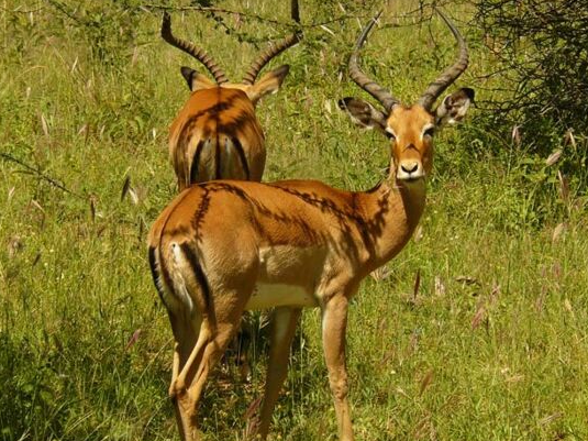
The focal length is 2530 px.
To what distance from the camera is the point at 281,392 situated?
37.9ft

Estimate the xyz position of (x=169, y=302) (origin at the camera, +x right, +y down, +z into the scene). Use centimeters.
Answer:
(-46, 31, 946)

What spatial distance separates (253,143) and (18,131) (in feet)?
13.9

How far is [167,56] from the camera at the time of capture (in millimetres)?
20851

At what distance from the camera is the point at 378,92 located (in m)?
11.4

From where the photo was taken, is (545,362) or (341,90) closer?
(545,362)

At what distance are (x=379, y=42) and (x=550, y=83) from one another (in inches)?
215

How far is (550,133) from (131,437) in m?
6.66

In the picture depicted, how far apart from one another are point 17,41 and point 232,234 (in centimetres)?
1106

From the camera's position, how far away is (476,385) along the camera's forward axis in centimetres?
1104

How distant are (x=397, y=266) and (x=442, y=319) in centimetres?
134

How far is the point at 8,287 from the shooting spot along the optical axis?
38.7ft

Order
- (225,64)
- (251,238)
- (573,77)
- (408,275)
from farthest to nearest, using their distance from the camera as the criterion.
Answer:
(225,64), (573,77), (408,275), (251,238)

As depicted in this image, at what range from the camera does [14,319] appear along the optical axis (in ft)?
37.0

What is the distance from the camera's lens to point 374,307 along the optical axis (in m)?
12.7

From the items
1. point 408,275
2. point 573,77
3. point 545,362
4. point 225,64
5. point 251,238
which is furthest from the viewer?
point 225,64

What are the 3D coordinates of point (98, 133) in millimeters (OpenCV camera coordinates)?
(-1366, -606, 17644)

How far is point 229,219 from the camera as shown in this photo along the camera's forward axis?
30.9ft

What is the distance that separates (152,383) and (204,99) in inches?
136

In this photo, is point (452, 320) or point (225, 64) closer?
point (452, 320)

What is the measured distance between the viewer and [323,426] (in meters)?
9.68

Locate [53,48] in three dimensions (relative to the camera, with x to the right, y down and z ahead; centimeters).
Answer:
(-192, -137, 2015)

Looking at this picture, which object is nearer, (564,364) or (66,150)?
(564,364)
